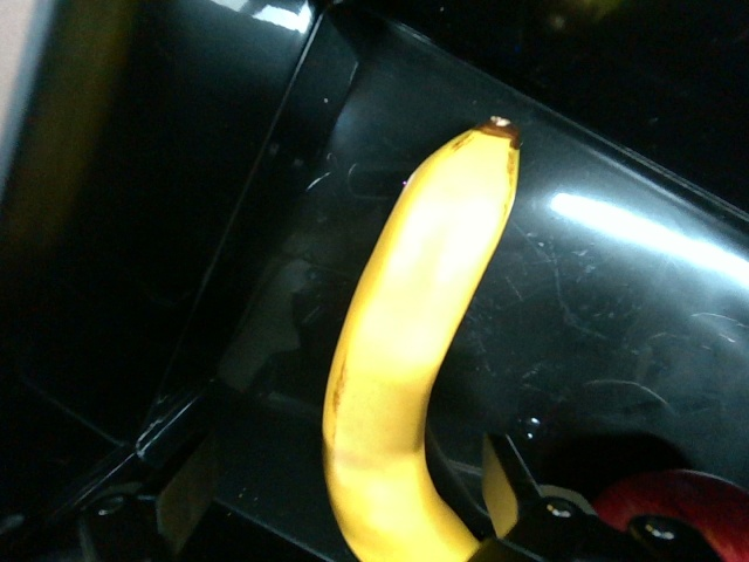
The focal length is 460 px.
**Question:** left or right of the jaws: the banana seen at 410,353
A) right
B) left
**Answer:** A

**Question:** If the end effector should aim straight at the apple seen at 679,507, what in-plane move is needed?
A) 11.0 cm left; 1.0 cm down
B) 11.0 cm right; 1.0 cm down
**Answer:** B

**Question:** How far should the fingers shift up or down, in the wrist frame, to be in line with the banana seen at 410,353?
A) 4.3 cm up
B) 4.3 cm down
**Answer:** A

